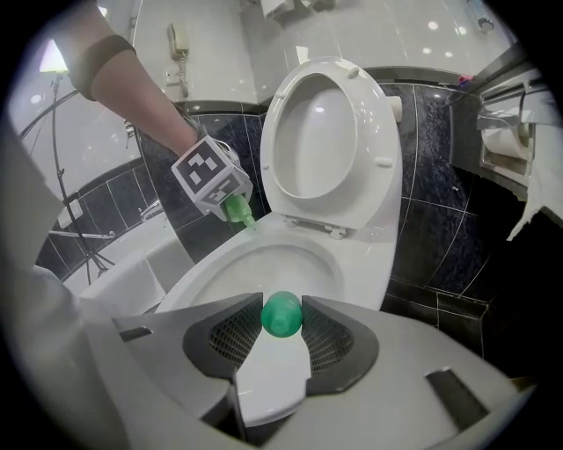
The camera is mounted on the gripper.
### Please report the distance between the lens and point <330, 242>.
Around 306 mm

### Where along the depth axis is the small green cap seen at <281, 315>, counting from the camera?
Around 92 mm

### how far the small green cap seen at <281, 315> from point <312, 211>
Around 251 mm

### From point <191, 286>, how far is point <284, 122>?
Around 459 mm

